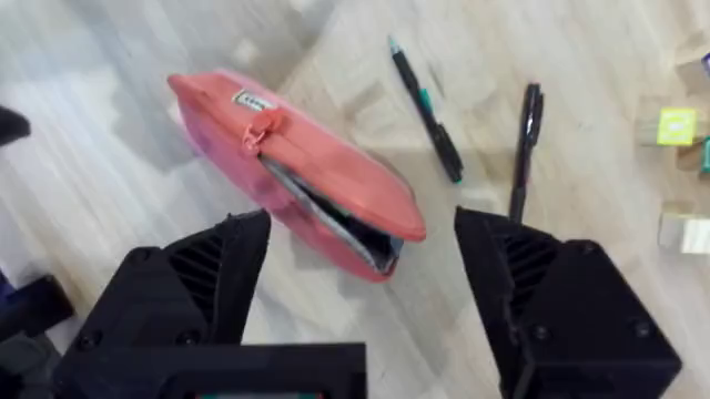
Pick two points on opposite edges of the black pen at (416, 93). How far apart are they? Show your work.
True span ≈ 14.3 cm
Edges: (389, 38), (460, 179)
Apparent span = √((460 − 389)² + (179 − 38)²) = 158 px
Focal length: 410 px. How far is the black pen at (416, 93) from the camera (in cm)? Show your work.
Distance = focal length × true span / apparent span = 410 × 14.3 / 158 = 37.1 cm
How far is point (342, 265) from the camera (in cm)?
32.5
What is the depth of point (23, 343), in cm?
36.7
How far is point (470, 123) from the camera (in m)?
0.373
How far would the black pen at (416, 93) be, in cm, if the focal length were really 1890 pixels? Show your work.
Distance = focal length × true span / apparent span = 1890 × 14.3 / 158 = 171.1 cm
